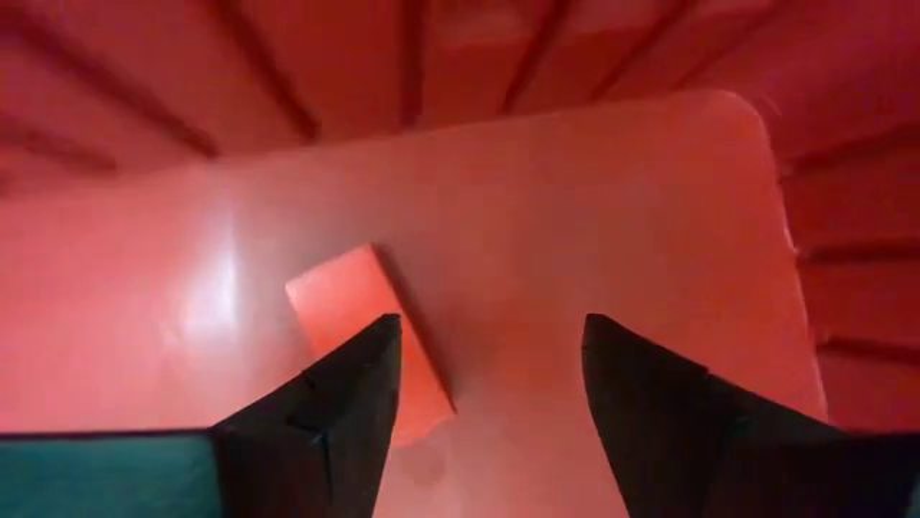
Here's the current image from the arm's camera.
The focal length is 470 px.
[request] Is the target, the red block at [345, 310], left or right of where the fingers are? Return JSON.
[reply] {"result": "left"}
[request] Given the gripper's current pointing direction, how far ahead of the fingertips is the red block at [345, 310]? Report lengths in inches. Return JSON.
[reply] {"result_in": 1.4}
